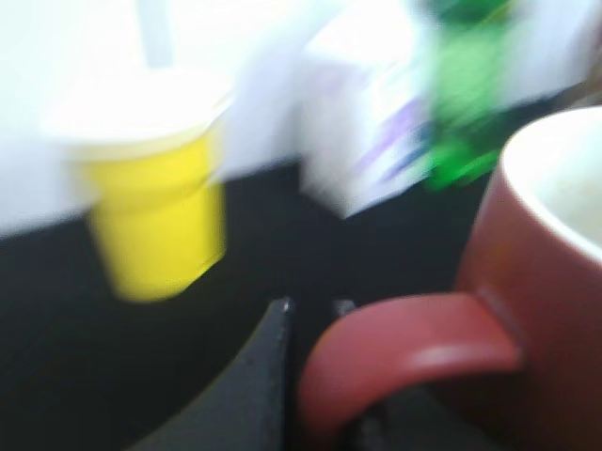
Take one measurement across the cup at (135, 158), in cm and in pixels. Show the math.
Physical size ≈ 10.8 cm
Opposite edges: (131, 300), (138, 73)
Size in the image = sqrt((138 - 131)^2 + (300 - 73)^2) = 227 px
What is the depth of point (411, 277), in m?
0.212
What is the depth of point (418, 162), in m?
0.282
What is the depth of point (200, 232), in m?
0.209
